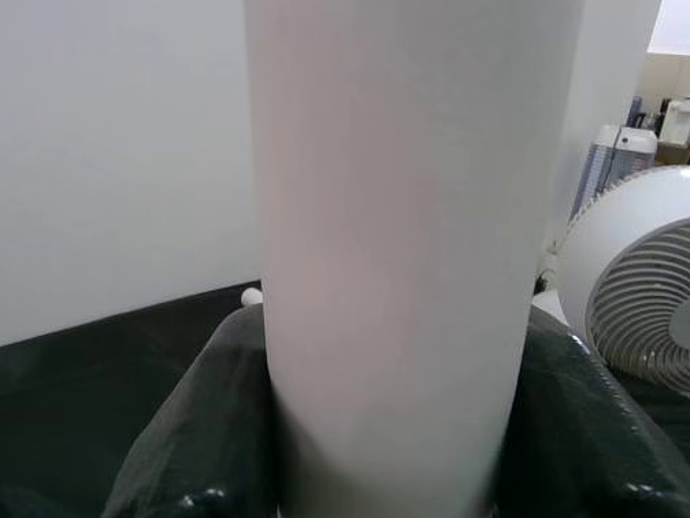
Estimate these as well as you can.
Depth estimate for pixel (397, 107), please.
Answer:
2.1 in
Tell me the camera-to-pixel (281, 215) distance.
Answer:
2.4 in
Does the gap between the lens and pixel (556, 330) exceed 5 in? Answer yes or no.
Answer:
No
